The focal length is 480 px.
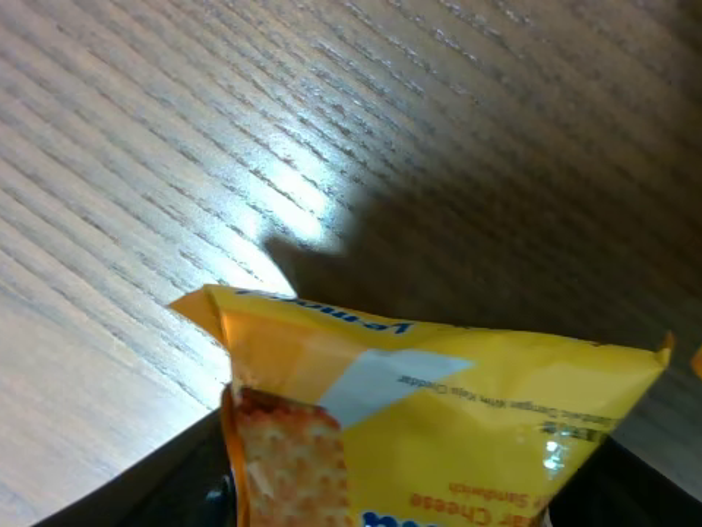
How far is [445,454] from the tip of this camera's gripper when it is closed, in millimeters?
31

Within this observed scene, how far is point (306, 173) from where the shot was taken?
0.086m

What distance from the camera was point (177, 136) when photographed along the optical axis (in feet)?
0.296

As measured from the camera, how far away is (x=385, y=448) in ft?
0.221

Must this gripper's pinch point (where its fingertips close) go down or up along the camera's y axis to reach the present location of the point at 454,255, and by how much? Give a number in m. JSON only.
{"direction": "up", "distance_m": 0.035}

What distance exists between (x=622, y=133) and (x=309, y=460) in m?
0.069

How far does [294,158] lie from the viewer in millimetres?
85

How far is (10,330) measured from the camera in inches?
4.70

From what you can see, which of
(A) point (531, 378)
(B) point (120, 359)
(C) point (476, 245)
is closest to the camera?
(A) point (531, 378)

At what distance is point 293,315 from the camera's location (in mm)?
69

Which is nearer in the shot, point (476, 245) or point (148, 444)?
point (476, 245)

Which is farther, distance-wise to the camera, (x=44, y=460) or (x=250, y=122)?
(x=44, y=460)

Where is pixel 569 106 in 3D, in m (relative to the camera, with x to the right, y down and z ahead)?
(0.034, -0.024, 0.071)

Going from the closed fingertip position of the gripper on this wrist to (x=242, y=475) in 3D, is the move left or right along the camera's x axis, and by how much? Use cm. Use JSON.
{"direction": "left", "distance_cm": 2.4}

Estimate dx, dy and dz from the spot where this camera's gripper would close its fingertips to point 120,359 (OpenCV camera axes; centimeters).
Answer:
(-6.0, -1.2, 1.9)

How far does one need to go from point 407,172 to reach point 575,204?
0.093 feet

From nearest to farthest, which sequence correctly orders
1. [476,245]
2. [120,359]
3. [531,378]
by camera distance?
[531,378], [476,245], [120,359]

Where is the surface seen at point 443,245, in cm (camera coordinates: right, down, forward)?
(1.7, -0.3, 8.4)

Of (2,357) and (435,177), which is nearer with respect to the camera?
(435,177)

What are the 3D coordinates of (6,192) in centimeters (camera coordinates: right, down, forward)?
(-7.1, -1.5, 10.5)

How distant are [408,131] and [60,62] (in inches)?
2.57

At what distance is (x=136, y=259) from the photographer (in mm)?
102

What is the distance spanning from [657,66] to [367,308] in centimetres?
6.2

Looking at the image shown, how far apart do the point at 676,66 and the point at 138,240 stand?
0.100 metres

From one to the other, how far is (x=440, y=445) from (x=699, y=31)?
69mm

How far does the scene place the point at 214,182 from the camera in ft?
0.300

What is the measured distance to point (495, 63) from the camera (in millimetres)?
72
